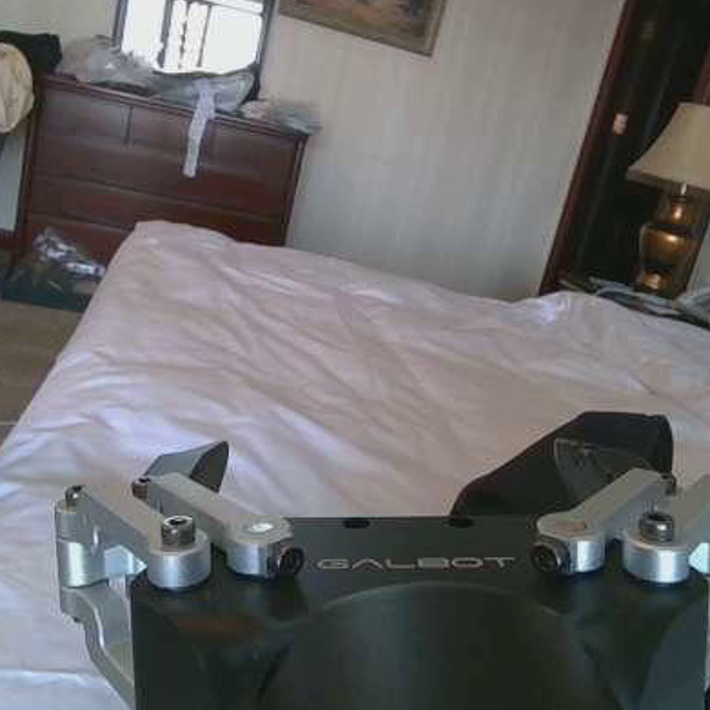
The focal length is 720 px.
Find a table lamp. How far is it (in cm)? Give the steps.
Location: (692, 162)
Opposite edges: (682, 262), (686, 104)
Size in the image = sqrt((686 - 682)^2 + (262 - 104)^2) = 158 px
Actual size: about 59.8 cm
Distance = focal length * actual size / size in the image = 720 * 59.8 / 158 = 272.5 cm
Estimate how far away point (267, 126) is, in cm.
317.4
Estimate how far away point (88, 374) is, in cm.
86.3
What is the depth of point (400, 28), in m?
3.65
